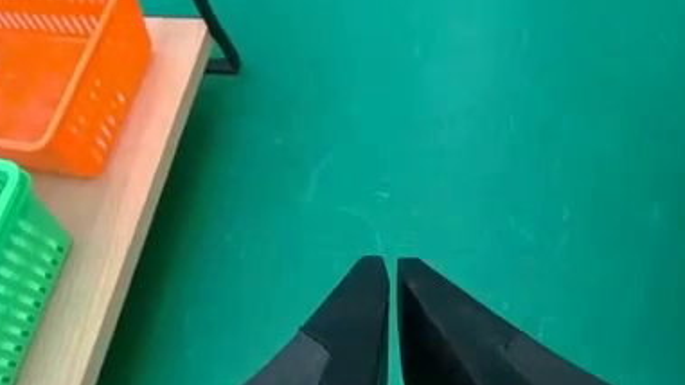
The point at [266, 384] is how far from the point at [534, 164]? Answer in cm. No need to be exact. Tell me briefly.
28cm or so.
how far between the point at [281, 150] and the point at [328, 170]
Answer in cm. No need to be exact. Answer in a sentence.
It's about 3cm.
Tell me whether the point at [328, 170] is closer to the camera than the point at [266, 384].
no
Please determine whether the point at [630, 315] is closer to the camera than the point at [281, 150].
yes
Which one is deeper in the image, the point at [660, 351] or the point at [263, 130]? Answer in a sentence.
The point at [263, 130] sits farther back.
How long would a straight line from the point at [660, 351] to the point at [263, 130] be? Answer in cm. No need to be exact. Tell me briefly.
About 24cm apart.
